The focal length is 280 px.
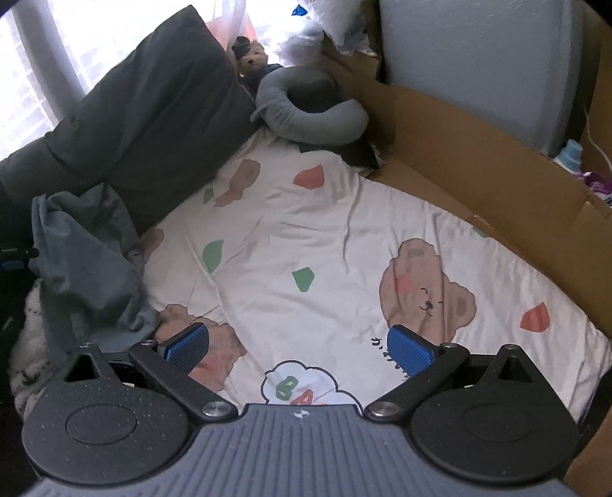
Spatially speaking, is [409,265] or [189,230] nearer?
[409,265]

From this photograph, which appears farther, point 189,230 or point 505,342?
point 189,230

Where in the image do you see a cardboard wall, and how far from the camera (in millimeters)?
(478, 153), 484 millimeters

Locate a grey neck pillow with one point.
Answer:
[306,111]

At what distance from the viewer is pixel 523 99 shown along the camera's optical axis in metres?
0.352

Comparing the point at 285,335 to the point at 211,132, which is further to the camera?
the point at 211,132

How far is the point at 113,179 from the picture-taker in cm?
54.3

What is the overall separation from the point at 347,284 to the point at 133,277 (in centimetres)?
44.5

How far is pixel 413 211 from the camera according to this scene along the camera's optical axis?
1.855ft

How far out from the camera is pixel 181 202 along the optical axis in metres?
0.689

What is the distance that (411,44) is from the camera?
45.3cm

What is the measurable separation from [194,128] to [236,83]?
0.162 metres

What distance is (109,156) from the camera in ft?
1.662

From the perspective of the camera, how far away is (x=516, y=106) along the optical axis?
374 millimetres

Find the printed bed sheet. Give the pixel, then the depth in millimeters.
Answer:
(306, 237), 567 millimeters

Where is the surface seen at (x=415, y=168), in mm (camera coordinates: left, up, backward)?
(-277, 239, -667)

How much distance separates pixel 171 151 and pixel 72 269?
0.352 m

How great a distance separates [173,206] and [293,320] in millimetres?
451

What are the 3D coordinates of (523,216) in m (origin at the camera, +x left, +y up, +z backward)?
(-0.440, 0.090, -0.451)

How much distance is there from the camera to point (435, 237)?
1.696 feet
